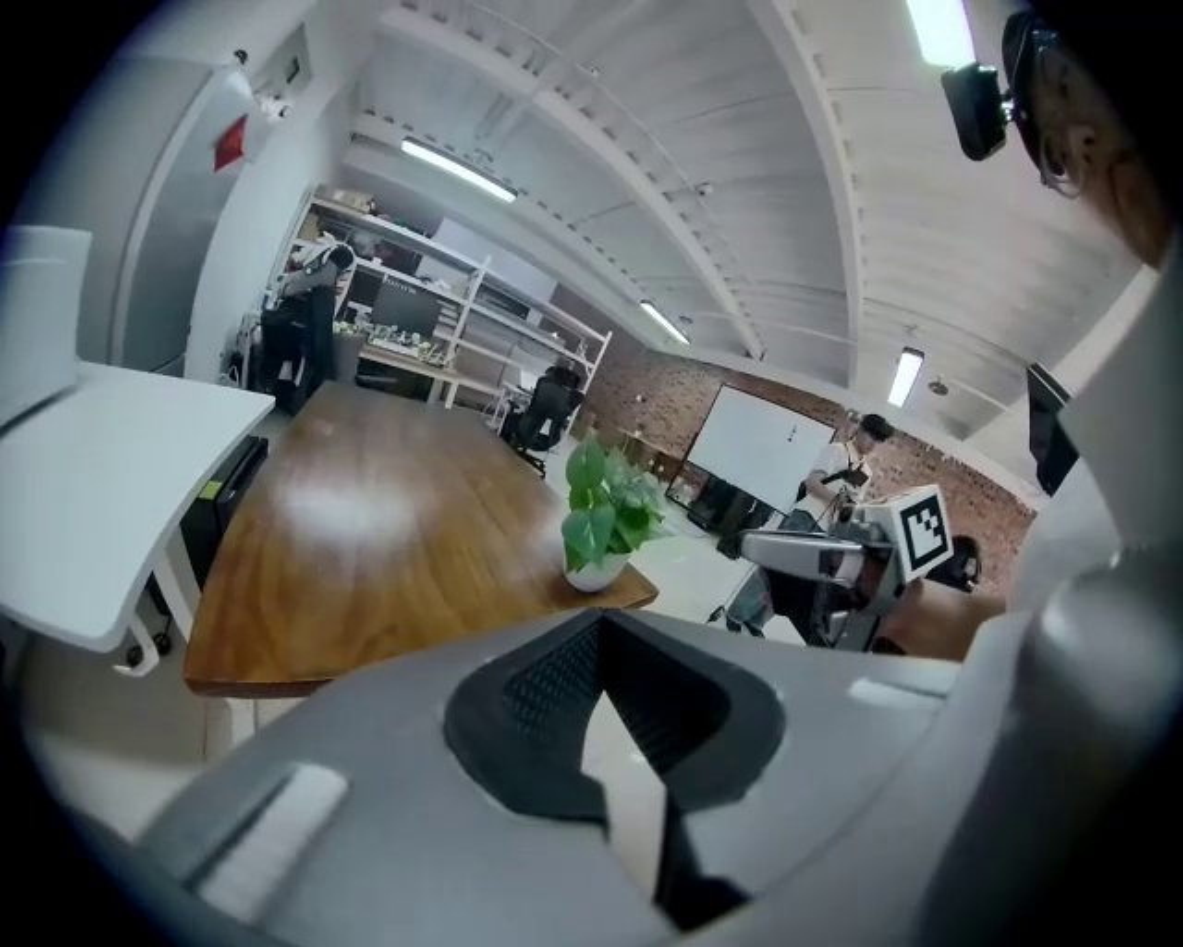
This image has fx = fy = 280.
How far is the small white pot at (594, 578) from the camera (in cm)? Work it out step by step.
Physical size ≈ 8.3 cm
Edge pixels: (568, 582), (624, 567)
Size in the image = sqrt((624 - 568)^2 + (582 - 567)^2) = 58 px
Distance from the camera = focal length * physical size / size in the image = 280 * 8.3 / 58 = 40.1 cm
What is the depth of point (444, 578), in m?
0.301
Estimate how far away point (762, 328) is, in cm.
324.1
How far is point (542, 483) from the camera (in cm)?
73.5
